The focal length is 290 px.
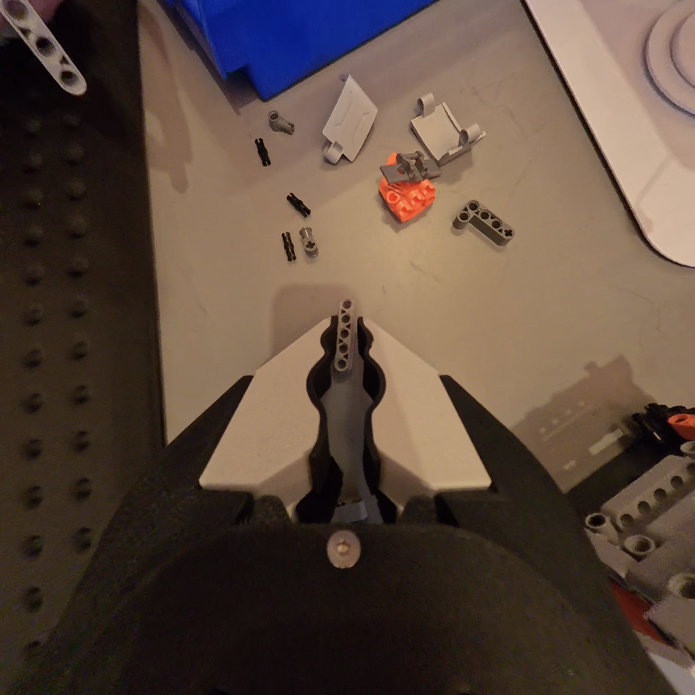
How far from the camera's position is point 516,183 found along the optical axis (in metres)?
0.171

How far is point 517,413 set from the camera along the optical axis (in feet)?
0.500

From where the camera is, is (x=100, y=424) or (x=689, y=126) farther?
(x=689, y=126)

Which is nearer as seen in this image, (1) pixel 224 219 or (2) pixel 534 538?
(2) pixel 534 538

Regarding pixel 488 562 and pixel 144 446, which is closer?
pixel 488 562

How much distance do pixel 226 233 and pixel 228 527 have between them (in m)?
0.164

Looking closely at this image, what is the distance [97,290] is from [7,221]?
66mm

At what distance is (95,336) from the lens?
14.6 cm

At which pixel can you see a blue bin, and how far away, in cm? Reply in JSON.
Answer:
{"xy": [300, 37], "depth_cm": 15.9}

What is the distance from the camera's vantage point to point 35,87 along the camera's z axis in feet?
0.550

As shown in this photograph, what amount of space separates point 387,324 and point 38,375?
0.178 meters

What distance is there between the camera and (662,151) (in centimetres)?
16.6

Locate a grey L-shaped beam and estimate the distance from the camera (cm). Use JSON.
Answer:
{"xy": [483, 222], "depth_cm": 16.1}

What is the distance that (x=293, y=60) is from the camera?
169 mm

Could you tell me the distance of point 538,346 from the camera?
0.157m

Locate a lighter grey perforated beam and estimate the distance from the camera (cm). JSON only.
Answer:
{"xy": [344, 335], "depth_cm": 15.8}

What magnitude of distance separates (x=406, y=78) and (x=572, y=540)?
0.799 feet

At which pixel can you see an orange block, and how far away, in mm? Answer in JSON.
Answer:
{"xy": [408, 201], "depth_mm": 160}

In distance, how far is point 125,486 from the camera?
5.37 inches

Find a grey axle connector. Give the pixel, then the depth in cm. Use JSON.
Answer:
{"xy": [309, 241], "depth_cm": 16.3}

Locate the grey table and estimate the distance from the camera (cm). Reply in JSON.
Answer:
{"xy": [489, 319], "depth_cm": 16.0}

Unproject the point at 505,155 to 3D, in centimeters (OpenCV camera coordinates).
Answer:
(9.5, -11.5, 17.4)

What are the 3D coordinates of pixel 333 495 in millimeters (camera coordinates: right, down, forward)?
(-7, 76, 150)
